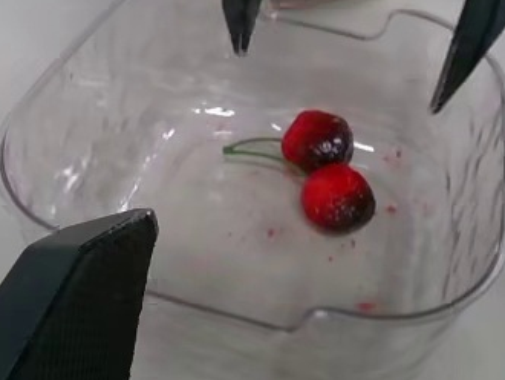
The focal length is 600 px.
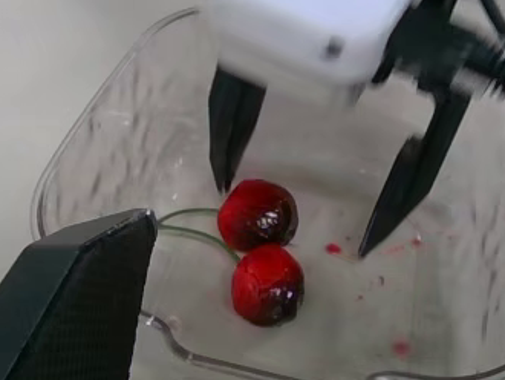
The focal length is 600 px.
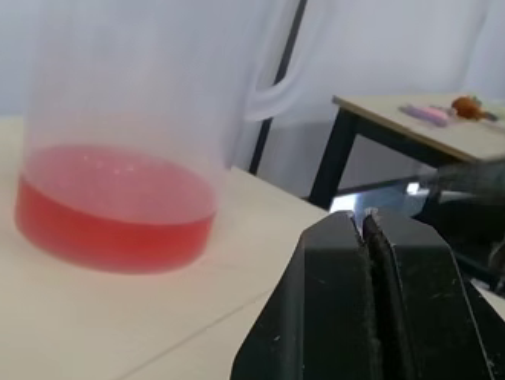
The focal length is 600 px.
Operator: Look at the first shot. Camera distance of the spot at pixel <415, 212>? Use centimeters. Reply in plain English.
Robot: The distance between the lens and the spot at pixel <415, 212> is 27.5 centimeters.
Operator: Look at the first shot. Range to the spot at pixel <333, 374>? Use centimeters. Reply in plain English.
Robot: The camera depth at the spot at pixel <333, 374> is 21.9 centimeters.
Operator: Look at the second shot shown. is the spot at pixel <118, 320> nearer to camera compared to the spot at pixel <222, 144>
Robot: yes
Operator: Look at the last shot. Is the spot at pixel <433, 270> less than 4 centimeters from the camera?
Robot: no
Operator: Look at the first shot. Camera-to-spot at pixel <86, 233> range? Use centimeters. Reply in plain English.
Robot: The range from the camera to the spot at pixel <86, 233> is 8.6 centimeters.
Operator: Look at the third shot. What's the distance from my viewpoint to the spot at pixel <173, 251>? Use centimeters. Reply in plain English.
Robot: The range from the camera to the spot at pixel <173, 251> is 50.6 centimeters.
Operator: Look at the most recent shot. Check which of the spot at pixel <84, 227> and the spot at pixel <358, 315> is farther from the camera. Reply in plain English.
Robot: Of the spot at pixel <84, 227> and the spot at pixel <358, 315>, the one with the larger depth is the spot at pixel <84, 227>.
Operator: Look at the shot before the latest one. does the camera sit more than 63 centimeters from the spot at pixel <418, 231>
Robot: no
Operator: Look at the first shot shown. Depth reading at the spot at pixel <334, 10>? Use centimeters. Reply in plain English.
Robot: From the lens, the spot at pixel <334, 10> is about 37.7 centimeters away.
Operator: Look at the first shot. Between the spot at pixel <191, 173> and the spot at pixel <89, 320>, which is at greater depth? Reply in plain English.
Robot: Seen from the camera, of the spot at pixel <191, 173> and the spot at pixel <89, 320> the further one is the spot at pixel <191, 173>.
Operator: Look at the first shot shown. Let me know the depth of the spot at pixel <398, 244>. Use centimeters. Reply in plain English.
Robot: The estimated depth of the spot at pixel <398, 244> from the camera is 26.2 centimeters.
